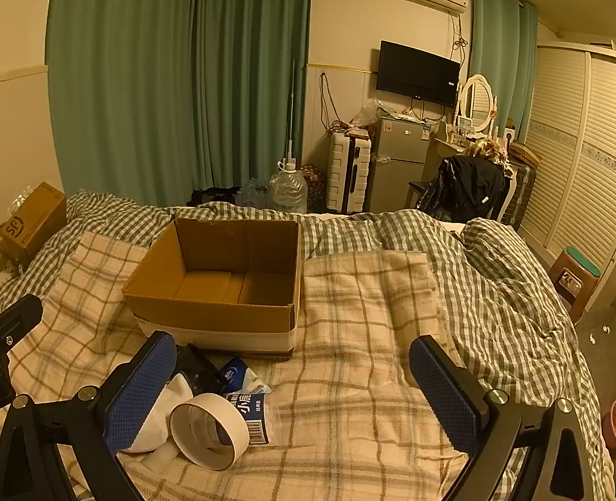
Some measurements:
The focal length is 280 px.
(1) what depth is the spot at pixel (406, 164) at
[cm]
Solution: Approx. 194.6 cm
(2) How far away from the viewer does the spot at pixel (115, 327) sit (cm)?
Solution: Approx. 37.0 cm
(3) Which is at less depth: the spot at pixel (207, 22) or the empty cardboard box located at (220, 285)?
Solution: The empty cardboard box located at (220, 285)
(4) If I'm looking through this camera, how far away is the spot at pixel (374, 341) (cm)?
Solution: Approx. 37.5 cm
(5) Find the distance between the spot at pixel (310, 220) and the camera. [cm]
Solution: Approx. 65.1 cm
